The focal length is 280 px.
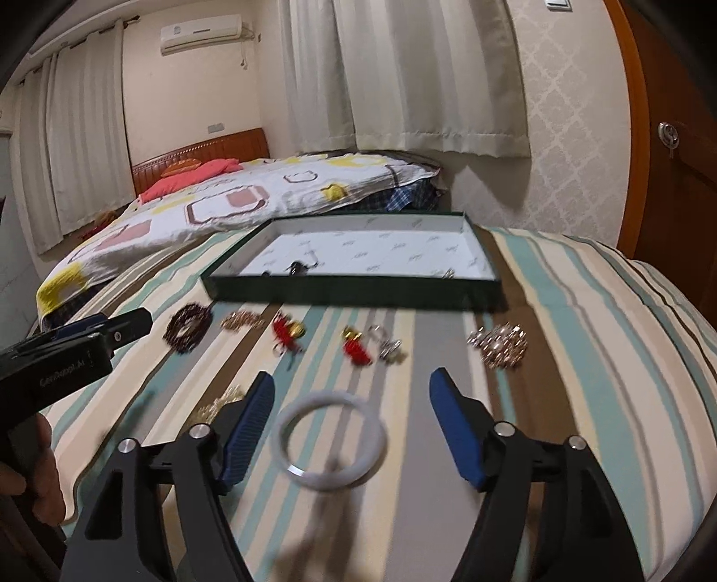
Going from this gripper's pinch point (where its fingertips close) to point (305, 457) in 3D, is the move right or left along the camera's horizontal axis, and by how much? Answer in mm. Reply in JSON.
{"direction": "left", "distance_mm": 27}

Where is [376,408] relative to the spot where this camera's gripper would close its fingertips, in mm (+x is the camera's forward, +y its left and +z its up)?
(41, -16, -30)

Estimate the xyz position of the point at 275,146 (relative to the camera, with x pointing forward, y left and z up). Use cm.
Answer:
(228.1, 72.8, 156.2)

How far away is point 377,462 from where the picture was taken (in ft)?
0.456

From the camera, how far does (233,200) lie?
0.744 metres

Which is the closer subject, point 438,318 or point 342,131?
point 438,318

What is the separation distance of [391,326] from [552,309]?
0.570ft

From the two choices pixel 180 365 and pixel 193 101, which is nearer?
pixel 180 365

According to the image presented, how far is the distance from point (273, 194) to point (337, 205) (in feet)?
0.665

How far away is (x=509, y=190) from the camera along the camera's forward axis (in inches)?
29.39

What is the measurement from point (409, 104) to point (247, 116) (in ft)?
7.340

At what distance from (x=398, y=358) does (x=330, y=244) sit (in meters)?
0.249

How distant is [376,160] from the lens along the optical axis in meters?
0.994

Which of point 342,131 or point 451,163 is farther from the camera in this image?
point 342,131

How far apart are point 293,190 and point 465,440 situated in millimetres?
855

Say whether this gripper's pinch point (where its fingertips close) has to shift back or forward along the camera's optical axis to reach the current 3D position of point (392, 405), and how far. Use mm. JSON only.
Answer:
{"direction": "forward", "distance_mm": 43}

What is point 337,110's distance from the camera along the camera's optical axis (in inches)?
44.76

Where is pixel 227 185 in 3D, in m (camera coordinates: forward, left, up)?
(0.990, 0.513, 0.511)

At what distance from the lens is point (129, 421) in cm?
16.1

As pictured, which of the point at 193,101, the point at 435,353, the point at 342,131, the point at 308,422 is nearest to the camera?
the point at 308,422

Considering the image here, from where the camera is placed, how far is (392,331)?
0.234 metres

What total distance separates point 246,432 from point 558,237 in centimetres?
60.0

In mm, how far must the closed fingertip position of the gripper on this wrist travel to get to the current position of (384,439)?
52

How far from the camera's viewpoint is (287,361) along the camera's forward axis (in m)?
0.215

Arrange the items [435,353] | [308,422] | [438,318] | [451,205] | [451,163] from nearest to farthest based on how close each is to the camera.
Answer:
1. [308,422]
2. [435,353]
3. [438,318]
4. [451,163]
5. [451,205]

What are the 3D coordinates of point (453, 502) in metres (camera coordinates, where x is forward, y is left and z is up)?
(0.110, -0.054, -0.104)

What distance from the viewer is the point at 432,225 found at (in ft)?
1.330
